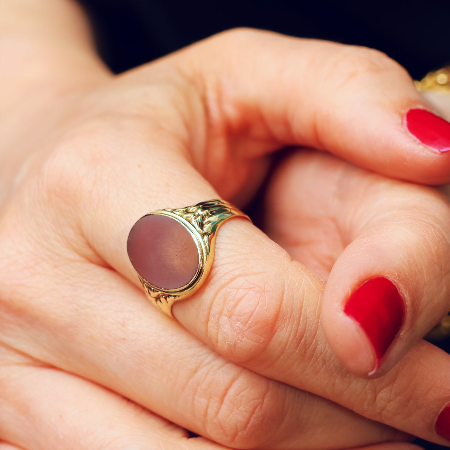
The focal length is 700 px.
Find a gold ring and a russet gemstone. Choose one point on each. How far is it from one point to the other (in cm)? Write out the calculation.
Gold ring: pixel (177, 249), depth ≈ 10.9 cm
Russet gemstone: pixel (162, 252), depth ≈ 11.0 cm
Difference in the image plane ≈ 0.2 cm
Depth difference = 11.0 - 10.9 = 0.1 cm
Total distance = √(difference in the image plane² + depth difference²) = √(0.2² + 0.1²) = 0.2 cm
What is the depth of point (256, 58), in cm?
14.3
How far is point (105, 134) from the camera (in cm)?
12.6
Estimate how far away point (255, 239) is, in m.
0.115
